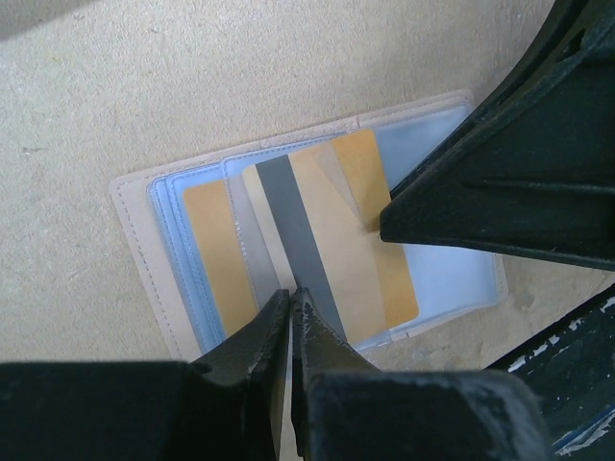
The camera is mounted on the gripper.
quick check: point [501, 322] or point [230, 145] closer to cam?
Point [230, 145] is closer.

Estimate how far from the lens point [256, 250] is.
155mm, roughly.

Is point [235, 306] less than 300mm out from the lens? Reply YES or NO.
YES.

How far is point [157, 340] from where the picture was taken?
Around 152mm.

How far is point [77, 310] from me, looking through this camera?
143mm, roughly.

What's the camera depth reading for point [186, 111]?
Close to 144mm.

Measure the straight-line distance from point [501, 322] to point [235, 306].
My estimate is 139mm.

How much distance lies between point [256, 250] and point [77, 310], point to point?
Close to 72mm.

